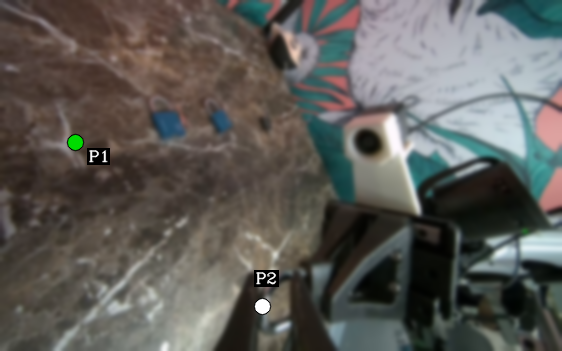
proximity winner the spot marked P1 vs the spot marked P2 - the spot marked P2
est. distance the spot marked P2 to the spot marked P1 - 10.3 in
